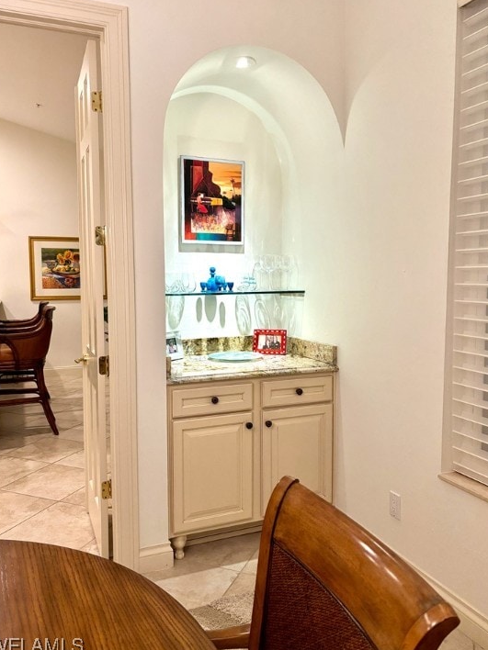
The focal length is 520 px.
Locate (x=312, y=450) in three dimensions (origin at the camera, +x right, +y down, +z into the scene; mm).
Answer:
(357, 660, 2765)

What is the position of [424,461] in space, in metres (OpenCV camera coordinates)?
(0.75, 0.57, 2.20)

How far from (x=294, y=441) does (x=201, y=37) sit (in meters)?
1.99

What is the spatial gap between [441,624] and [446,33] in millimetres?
2042

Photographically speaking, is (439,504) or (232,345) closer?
(439,504)

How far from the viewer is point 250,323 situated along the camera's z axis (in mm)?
3271

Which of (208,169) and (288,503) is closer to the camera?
(288,503)

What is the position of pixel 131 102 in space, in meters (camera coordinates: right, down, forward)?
(-0.48, -0.96, 2.22)

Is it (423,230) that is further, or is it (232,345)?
(232,345)

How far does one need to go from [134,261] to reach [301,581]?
1.62 meters

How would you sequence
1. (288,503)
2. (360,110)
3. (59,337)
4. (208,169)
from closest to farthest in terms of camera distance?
1. (288,503)
2. (360,110)
3. (208,169)
4. (59,337)

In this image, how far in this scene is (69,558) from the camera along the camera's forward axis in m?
1.10

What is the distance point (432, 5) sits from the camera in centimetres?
202

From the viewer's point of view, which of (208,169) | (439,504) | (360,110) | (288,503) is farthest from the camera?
(208,169)

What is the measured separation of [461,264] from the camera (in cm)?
201

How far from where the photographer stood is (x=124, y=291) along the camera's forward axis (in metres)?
2.27

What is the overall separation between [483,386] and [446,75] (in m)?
1.18

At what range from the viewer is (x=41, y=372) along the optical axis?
467cm

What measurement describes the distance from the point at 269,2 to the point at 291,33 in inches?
6.7

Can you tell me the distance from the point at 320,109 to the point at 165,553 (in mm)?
2346

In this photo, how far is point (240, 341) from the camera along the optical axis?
3196 mm

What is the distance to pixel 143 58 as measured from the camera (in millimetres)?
2225

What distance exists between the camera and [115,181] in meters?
2.21
